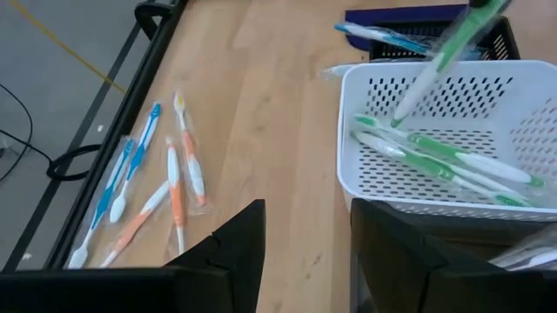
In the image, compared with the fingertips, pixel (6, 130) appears higher.
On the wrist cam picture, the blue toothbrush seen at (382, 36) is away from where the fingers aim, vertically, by 3.1 in up.
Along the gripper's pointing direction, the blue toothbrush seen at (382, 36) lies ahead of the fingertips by 10.8 in.
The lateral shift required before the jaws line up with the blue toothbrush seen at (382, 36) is 4.4 in right.
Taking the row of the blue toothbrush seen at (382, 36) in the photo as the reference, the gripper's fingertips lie below it.
